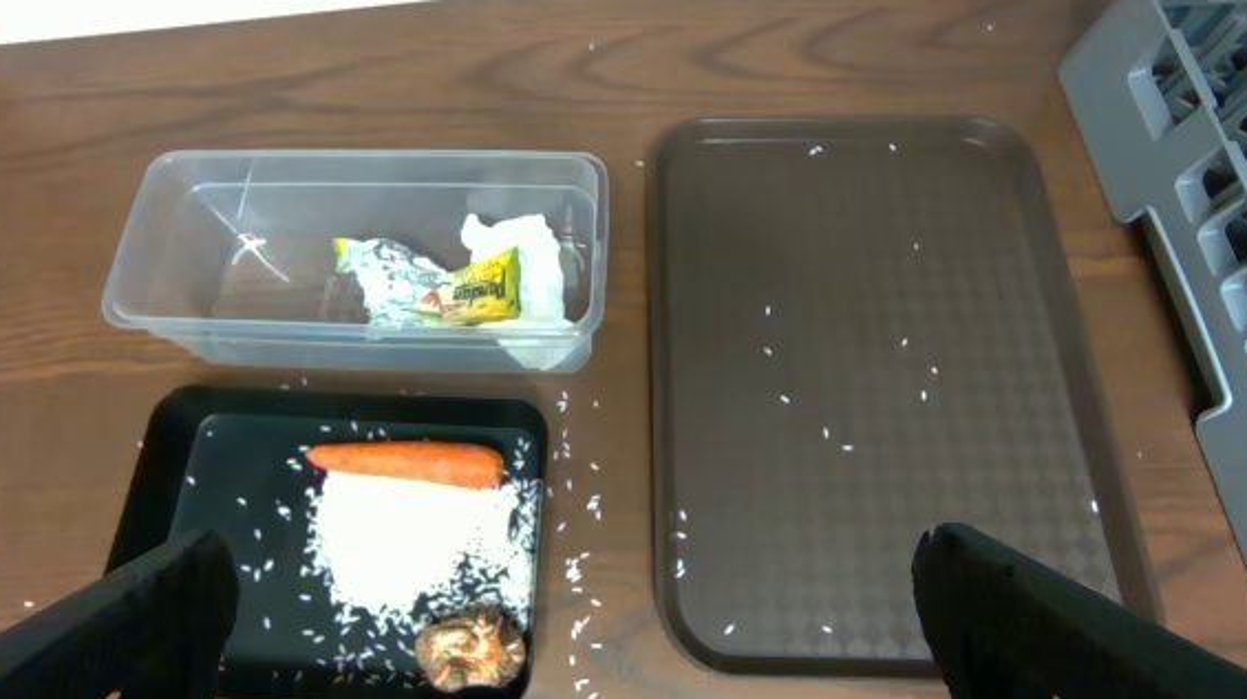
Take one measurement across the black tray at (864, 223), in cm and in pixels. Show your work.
Actual span ≈ 30.4 cm
Edge pixels: (657, 400), (1098, 392)
Span in pixels = √((1098 − 657)² + (400 − 392)²) = 441 px
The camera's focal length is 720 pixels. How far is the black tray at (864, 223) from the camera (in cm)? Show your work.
Distance from the camera = focal length × actual span / span in pixels = 720 × 30.4 / 441 = 49.6 cm
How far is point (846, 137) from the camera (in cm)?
58.3
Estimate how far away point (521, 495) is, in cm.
47.9
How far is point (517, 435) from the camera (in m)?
0.498
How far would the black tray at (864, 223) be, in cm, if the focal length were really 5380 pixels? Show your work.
Distance from the camera = focal length × actual span / span in pixels = 5380 × 30.4 / 441 = 370.9 cm
